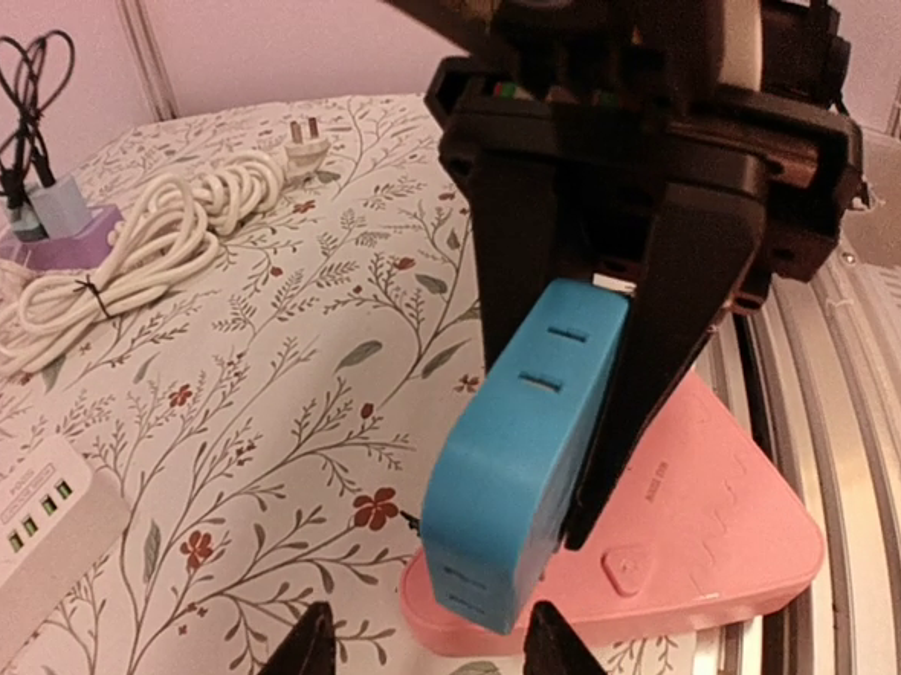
The gripper lines up with the white power strip by moving to the left.
The answer for where the plug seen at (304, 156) is vertically in the image relative to the blue socket block seen at (501, 487) is up.
Pushing the plug to the white power strip moves it, in depth from the camera, closer
Taking the plug as reference, the white power strip appears on the left side in the photo.
The depth of the blue socket block seen at (501, 487) relative to the white power strip, from the camera's perspective: closer.
